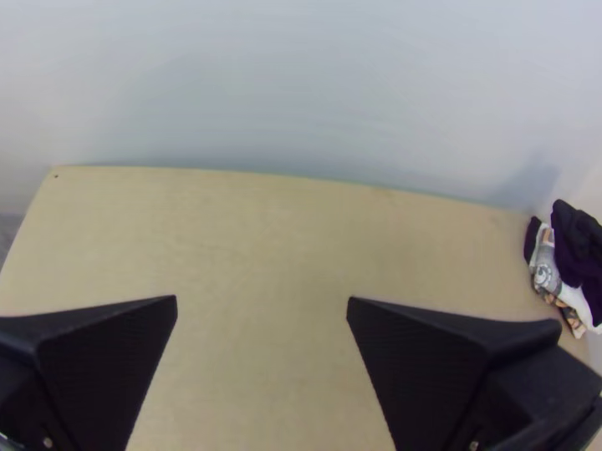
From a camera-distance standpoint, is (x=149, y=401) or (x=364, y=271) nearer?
(x=149, y=401)

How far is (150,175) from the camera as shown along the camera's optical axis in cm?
40.6

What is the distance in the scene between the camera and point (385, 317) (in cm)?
8.6

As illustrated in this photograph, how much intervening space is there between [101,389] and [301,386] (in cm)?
26.8

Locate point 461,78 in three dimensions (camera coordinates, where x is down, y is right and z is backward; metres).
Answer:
(-0.238, 0.272, -0.378)

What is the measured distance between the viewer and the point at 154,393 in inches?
9.10

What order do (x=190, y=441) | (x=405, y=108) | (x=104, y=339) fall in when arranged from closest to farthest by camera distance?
1. (x=104, y=339)
2. (x=190, y=441)
3. (x=405, y=108)

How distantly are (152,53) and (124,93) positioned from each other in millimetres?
76

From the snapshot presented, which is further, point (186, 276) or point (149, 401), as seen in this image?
point (186, 276)

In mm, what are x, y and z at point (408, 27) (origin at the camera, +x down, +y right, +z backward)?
(-272, 159, -311)

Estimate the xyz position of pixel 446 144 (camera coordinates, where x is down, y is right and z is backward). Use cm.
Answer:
(-15.2, 28.2, -48.6)

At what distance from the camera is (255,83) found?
36.0cm

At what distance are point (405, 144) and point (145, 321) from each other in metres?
0.499

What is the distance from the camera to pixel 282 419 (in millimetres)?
250

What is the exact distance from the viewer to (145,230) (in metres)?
0.346

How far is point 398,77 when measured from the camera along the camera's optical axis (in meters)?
0.376

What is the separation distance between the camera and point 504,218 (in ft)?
1.862

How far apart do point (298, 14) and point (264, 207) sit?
10.80 inches

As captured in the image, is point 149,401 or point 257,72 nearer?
point 149,401

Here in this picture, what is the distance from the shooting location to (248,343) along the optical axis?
293 millimetres

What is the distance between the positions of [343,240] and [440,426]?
14.20 inches

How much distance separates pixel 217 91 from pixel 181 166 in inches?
5.97

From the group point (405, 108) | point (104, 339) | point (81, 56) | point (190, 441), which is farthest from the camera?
point (405, 108)
